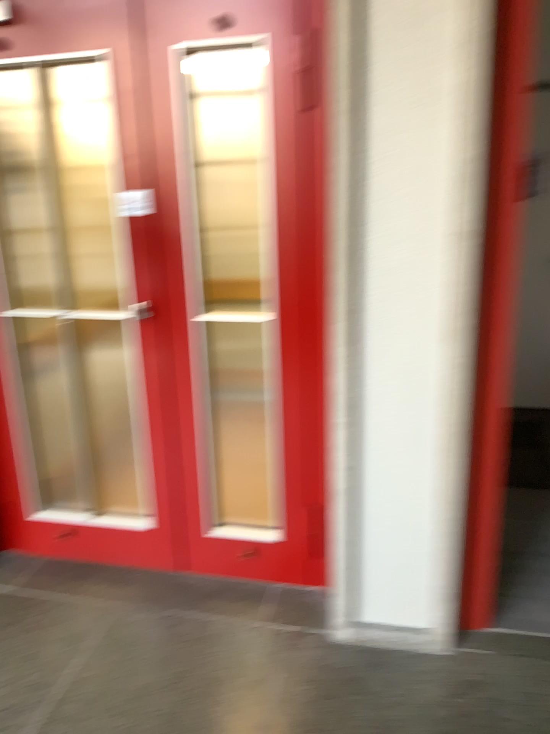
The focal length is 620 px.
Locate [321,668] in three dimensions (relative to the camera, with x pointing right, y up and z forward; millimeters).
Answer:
(145, -984, 2000)

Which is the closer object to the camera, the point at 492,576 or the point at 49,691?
the point at 49,691

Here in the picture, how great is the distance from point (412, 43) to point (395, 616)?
5.80 feet

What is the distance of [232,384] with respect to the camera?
4.28 meters

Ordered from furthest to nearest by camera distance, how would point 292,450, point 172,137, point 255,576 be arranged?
1. point 255,576
2. point 292,450
3. point 172,137

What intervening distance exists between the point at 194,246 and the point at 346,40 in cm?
85

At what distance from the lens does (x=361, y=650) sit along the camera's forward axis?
6.78ft

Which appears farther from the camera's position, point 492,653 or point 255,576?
point 255,576

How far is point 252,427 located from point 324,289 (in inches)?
73.6

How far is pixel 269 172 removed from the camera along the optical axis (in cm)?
198

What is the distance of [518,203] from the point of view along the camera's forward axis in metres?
1.76

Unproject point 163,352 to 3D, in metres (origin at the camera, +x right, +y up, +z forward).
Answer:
(-0.41, 0.04, 2.26)

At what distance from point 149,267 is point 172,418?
1.88 ft

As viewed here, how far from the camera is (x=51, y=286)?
9.30 ft

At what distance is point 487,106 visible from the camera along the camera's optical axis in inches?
62.7

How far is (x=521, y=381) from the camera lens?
4.12 metres

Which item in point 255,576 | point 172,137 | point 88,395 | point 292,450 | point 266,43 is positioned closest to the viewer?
point 266,43

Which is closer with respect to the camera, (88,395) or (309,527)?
(309,527)

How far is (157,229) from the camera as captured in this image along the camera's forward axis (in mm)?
2135

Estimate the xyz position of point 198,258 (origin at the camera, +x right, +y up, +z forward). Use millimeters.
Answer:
(-276, 375, 2164)

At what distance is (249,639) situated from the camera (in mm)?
2135

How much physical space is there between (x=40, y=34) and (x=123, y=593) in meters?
2.03

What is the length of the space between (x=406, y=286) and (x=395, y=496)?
0.68m
